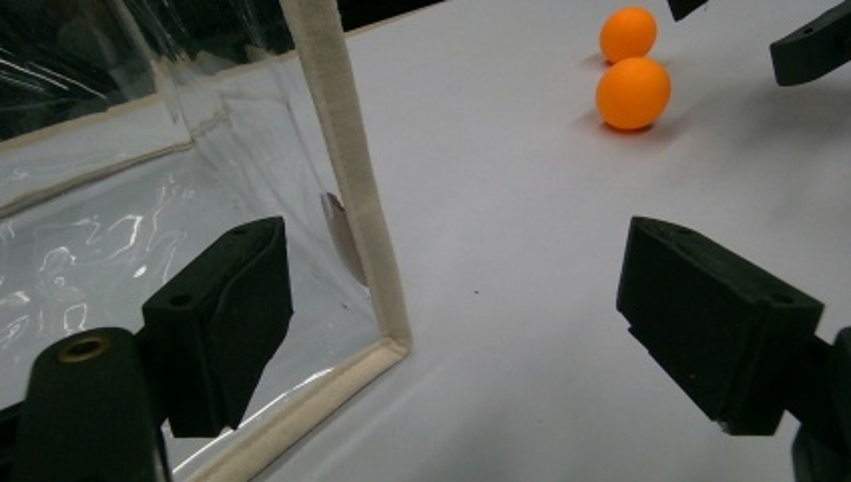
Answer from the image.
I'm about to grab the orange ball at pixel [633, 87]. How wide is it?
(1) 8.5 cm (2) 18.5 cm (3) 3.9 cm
3
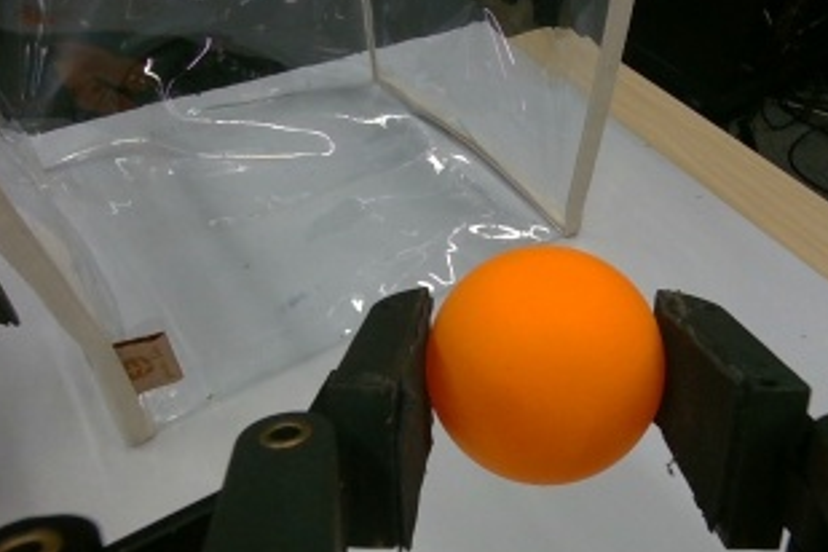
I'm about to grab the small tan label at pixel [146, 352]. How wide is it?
1.7 cm
